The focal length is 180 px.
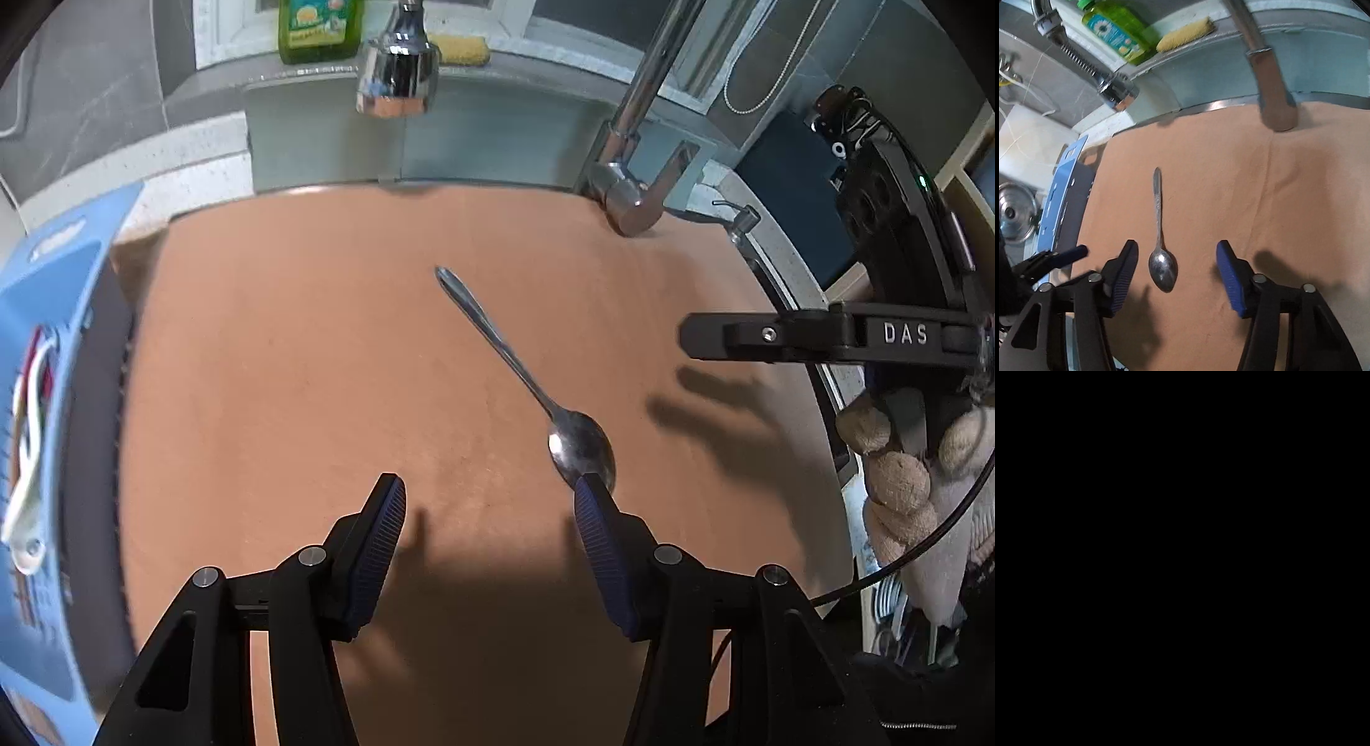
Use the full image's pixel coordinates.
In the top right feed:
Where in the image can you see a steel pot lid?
(1012,210)

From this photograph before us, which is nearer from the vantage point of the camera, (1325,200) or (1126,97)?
(1325,200)

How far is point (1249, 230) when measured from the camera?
0.501 ft

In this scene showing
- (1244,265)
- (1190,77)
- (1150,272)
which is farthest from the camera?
(1190,77)

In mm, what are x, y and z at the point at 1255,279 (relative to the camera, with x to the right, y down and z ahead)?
(35, 45, 73)

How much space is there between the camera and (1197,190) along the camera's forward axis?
20.0cm

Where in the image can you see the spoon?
(1160, 222)

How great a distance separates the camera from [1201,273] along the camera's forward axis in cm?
16.0

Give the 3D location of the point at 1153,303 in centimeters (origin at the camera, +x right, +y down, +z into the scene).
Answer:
(-3.6, 13.7, 17.2)

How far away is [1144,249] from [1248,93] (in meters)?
0.282

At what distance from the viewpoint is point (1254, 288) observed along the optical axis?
0.068 m

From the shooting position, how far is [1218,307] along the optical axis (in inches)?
5.38

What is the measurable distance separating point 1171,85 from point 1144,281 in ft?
1.010

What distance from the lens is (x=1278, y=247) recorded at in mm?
133

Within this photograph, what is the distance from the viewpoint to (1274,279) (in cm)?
12.3

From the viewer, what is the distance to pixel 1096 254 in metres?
0.263

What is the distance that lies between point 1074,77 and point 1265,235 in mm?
570

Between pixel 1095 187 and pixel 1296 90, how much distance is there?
425mm

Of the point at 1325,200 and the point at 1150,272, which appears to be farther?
the point at 1150,272
